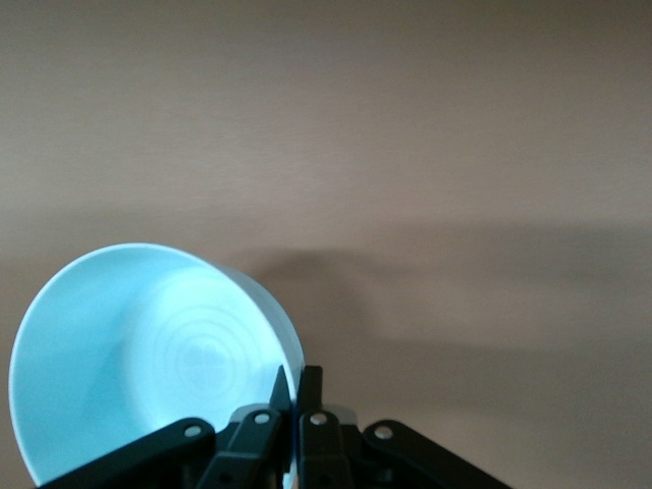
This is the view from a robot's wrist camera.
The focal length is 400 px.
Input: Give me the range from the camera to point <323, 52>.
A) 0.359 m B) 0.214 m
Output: B
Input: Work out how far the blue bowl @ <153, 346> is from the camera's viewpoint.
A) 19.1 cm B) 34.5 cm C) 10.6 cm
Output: A
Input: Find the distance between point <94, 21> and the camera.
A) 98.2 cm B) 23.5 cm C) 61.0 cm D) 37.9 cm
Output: B
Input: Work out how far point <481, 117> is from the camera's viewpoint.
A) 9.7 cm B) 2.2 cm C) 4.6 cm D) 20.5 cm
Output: D
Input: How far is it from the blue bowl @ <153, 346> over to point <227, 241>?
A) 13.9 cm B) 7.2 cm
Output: B
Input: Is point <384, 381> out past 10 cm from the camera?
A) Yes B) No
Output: A
